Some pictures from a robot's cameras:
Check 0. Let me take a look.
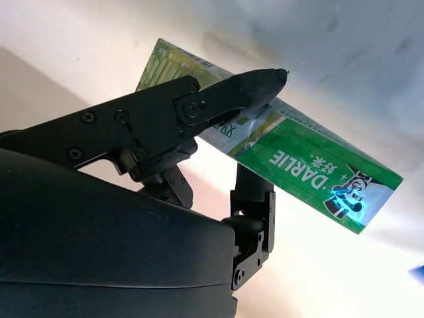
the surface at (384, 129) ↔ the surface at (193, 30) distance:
13.5 cm
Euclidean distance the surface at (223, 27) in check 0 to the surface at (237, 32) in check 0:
0.9 cm
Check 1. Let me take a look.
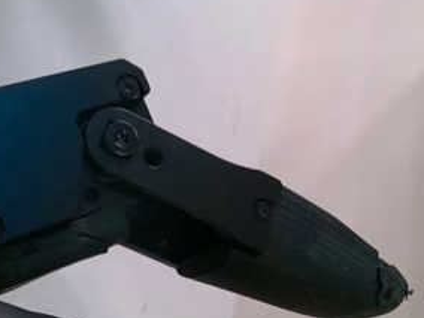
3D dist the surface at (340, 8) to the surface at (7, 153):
58.8 cm
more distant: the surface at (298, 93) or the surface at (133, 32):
The surface at (298, 93)
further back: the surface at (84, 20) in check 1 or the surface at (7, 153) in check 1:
The surface at (84, 20) in check 1
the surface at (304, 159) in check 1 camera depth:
55.8 cm
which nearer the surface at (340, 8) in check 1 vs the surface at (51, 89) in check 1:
The surface at (51, 89) in check 1
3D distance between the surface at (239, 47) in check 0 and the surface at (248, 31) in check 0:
1.4 cm
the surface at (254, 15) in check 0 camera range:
14.1 cm
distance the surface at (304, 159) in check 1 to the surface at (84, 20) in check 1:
28.2 cm
